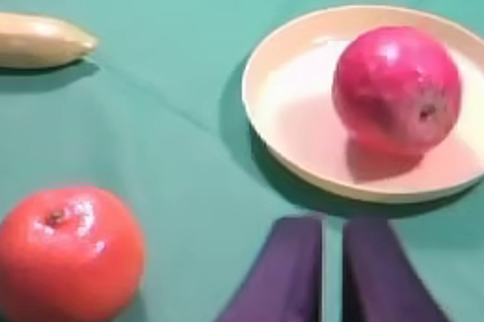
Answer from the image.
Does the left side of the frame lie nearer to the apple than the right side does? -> no
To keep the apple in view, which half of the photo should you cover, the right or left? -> left
